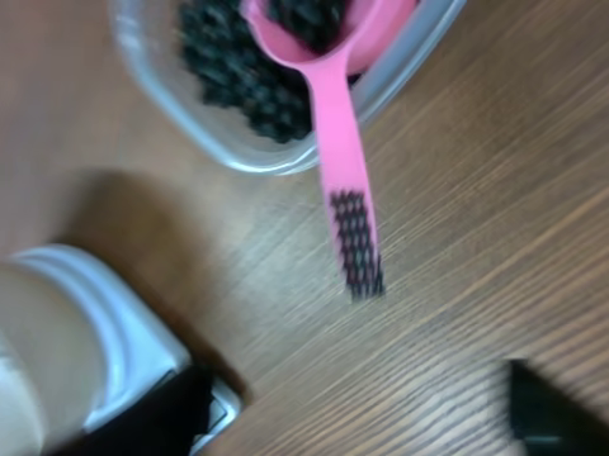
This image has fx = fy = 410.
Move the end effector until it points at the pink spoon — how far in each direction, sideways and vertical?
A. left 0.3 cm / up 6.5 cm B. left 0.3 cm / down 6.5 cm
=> A
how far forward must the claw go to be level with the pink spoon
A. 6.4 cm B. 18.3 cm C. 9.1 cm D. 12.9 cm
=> C
